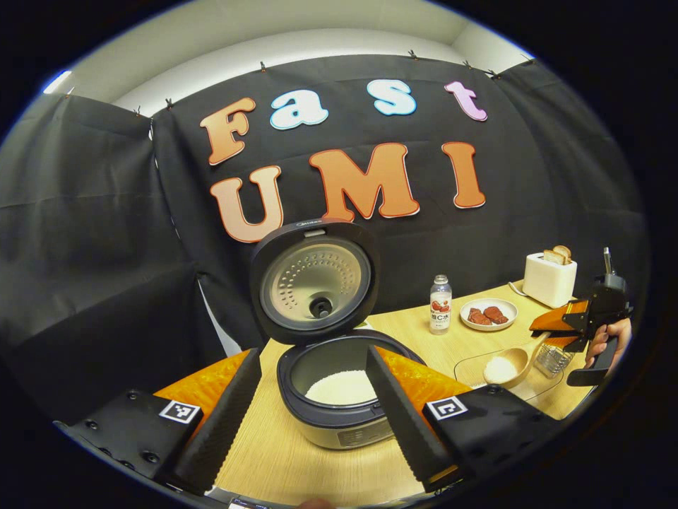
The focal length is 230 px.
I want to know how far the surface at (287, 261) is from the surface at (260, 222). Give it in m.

Approx. 0.54 meters.

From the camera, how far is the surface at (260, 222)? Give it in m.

Approx. 0.82 meters.

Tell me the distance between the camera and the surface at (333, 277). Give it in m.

Approx. 0.40 meters.

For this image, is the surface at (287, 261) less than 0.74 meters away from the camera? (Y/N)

Y.

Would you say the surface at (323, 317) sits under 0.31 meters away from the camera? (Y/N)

N.

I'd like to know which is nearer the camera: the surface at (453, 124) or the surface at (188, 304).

The surface at (453, 124).

